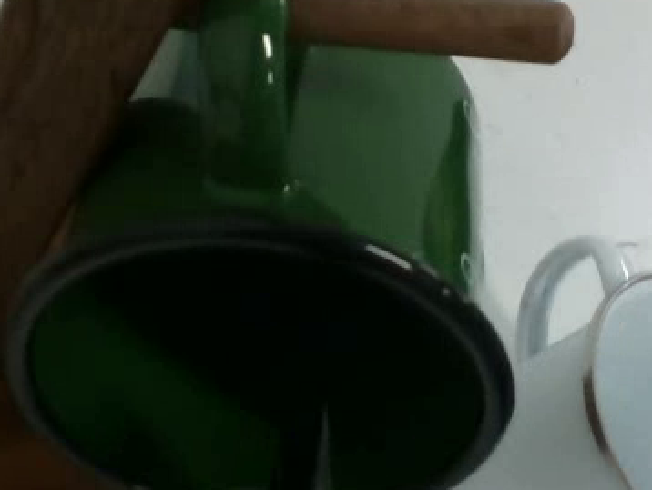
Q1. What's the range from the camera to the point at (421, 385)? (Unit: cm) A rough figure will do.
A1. roughly 21 cm

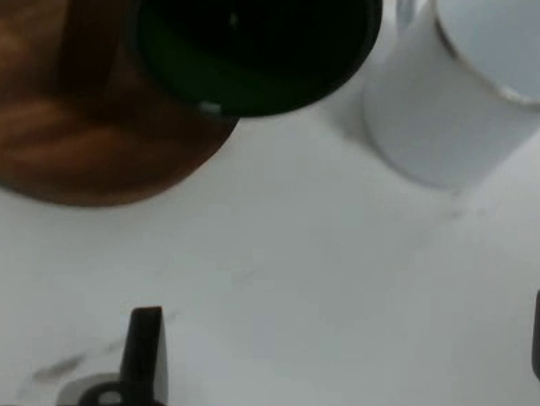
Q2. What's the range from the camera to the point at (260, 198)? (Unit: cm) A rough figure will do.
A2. roughly 37 cm

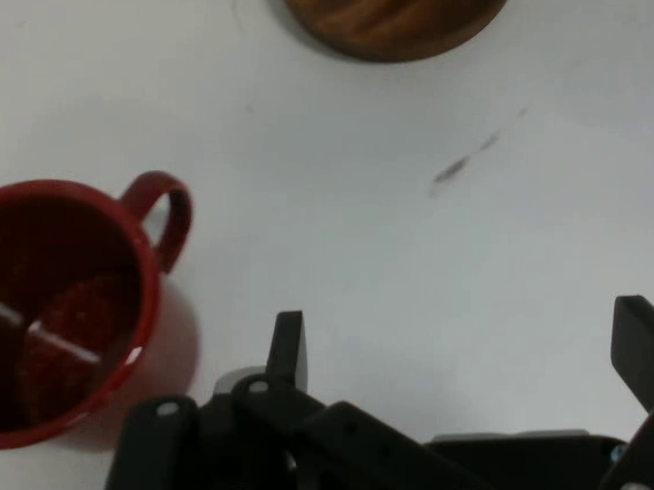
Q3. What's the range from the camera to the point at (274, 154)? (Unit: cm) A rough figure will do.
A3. roughly 36 cm

